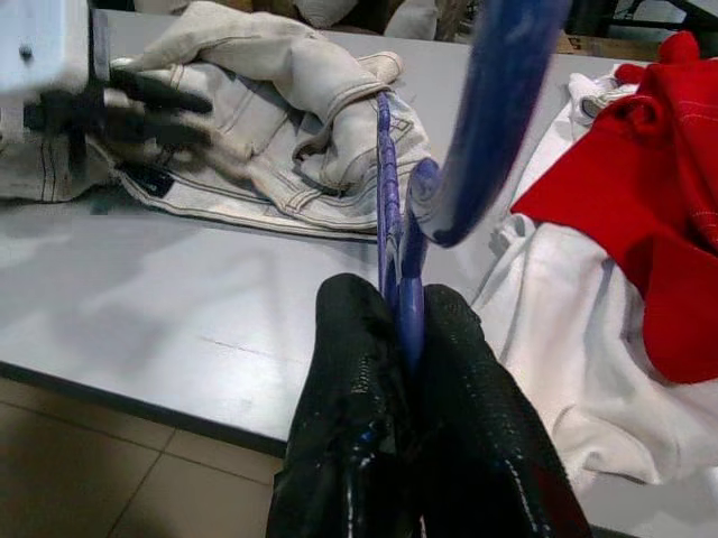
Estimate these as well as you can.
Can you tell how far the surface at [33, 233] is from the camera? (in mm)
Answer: 305mm.
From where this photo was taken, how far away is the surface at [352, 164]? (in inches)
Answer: 11.4in.
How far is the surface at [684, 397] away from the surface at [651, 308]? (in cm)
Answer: 3.7cm.
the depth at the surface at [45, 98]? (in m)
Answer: 0.222m.
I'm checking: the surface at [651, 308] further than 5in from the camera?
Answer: Yes.
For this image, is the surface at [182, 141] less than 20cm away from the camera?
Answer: No.
